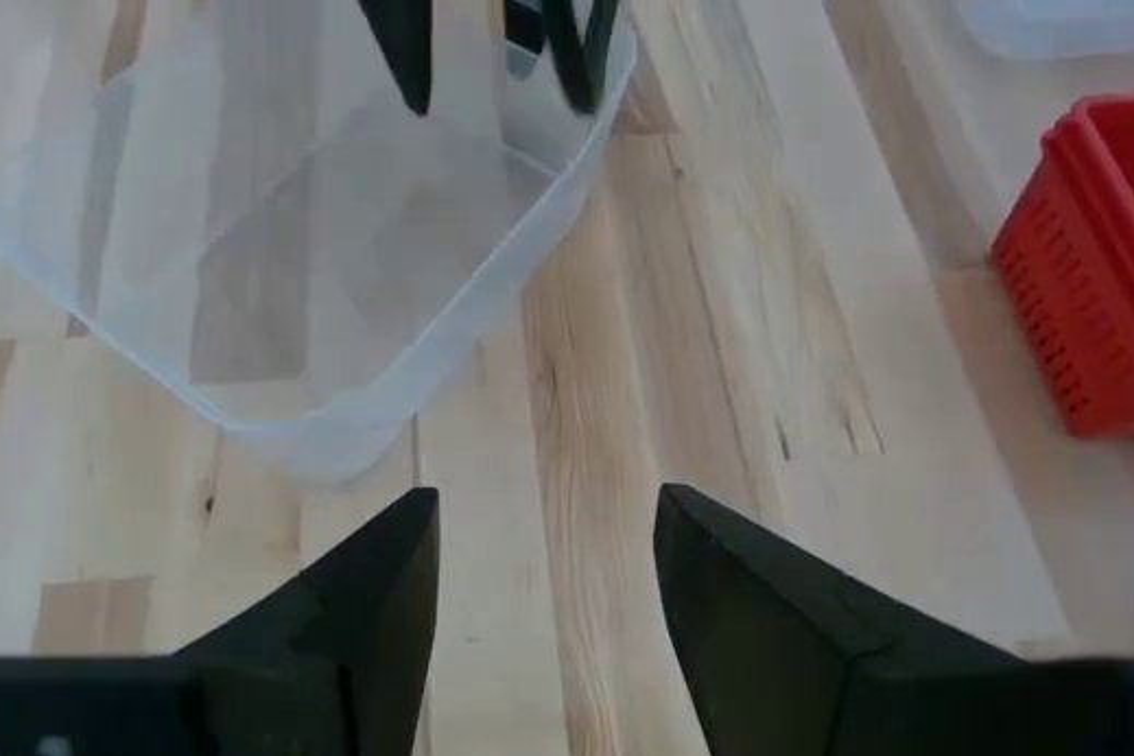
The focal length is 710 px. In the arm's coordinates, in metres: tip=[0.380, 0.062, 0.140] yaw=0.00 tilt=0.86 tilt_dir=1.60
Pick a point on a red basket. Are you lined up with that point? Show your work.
Red basket: pixel (1080, 258)
Where the gripper would land if lowered straight down: (530, 665)
Gap right in the picture ≈ 0.195 m
Gap up in the picture ≈ 0.126 m
Picture right, in the arm's axes = (cos(yaw), sin(yaw)) = (cos(0.00), sin(0.00)) = (1.000, 0.000)
Picture up, in the arm's axes = (-sin(yaw), cos(yaw)) = (0.000, 1.000)
Move = gap right × picture right + gap up × picture up = 0.195 × (1.000, 0.000) + 0.126 × (0.000, 1.000) = (0.195, 0.126) m
Target = tip + move = (0.380, 0.062) + (0.195, 0.126) = (0.575, 0.188) m
Distance to move = √(0.195² + 0.126²) = 0.232 m
Lined up (within 0.02 m)? 0.232 ≥ 0.02, so no
